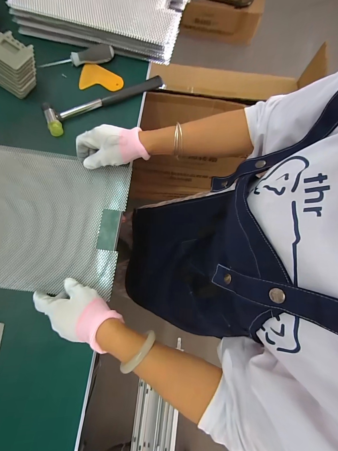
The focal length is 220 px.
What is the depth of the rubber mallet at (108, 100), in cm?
44.1
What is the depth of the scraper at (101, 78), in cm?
45.8
